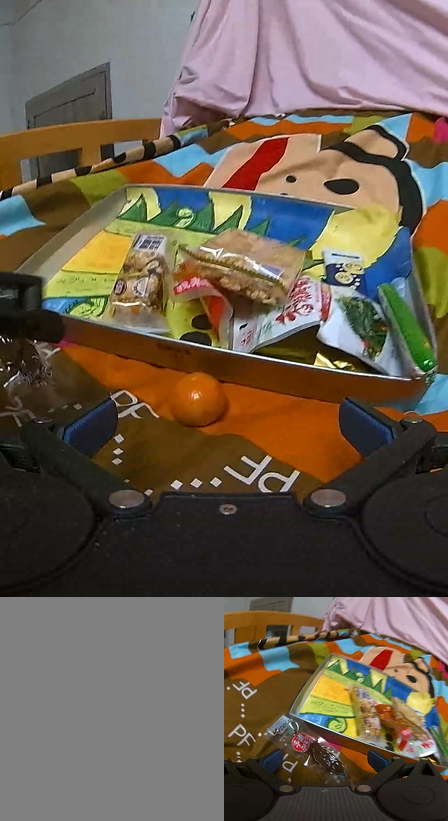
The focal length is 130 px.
Prompt: At what distance from the camera does point (416, 676) appear? Use a full sentence.
Response: The distance between the lens and point (416, 676) is 40.3cm.

Prompt: How far apart, point to point, are the pink cloth seen at (414, 625) and point (228, 702)? Use a full sentence.
Response: The pink cloth seen at (414, 625) and point (228, 702) are 79.0cm apart.

Prompt: I wonder if point (378, 631) is further away from the camera than point (411, 645).
Response: yes

Prompt: What's the camera depth reading for the pink cloth seen at (414, 625)? Use a full sentence.
Response: Looking through the camera, the pink cloth seen at (414, 625) is about 50.1cm away.

Prompt: Which one's nearer, point (228, 702) or point (399, 707)? Use a full sentence.
Response: Comparing point (228, 702) with point (399, 707), the nearer to the camera is point (228, 702).

Prompt: How far away from the viewer does point (419, 646) sit? Use a full sentence.
Response: The estimated depth of point (419, 646) from the camera is 48.0cm.

Prompt: From where this photo was taken, how far away is point (384, 717)? Use a full sentence.
Response: The camera is separated from point (384, 717) by 23.4cm.

